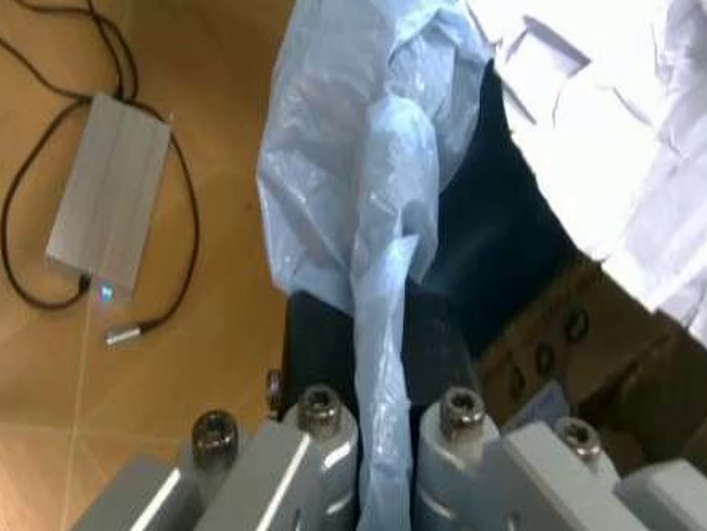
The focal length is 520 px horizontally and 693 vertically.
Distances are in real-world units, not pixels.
A straight line from the spot at column 168, row 362 to the spot at column 79, row 82 would be 16 inches long.
The camera sees the spot at column 168, row 362 at a depth of 32 inches.
As for the spot at column 112, row 421 and the spot at column 219, row 167, the farther away is the spot at column 219, row 167.
The spot at column 159, row 101 sits deeper in the scene than the spot at column 93, row 122, by 5 inches.
The camera depth at the spot at column 13, row 245 is 30 inches.
The spot at column 79, row 82 sits 35 inches from the camera.
